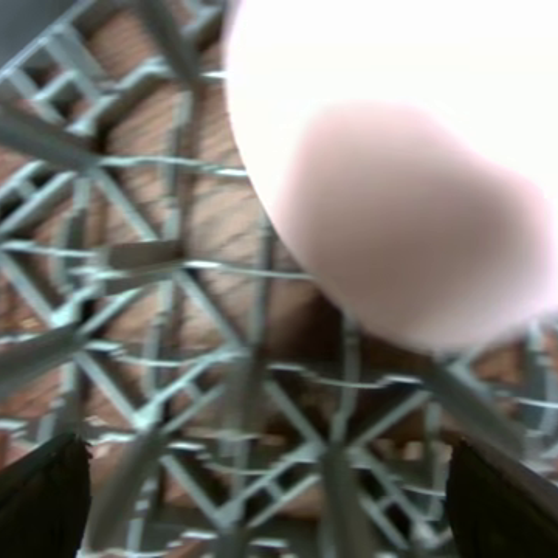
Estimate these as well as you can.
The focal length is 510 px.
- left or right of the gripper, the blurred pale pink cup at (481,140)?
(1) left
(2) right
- (2) right
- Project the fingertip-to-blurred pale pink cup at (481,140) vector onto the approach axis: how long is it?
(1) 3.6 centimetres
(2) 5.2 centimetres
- (2) 5.2 centimetres
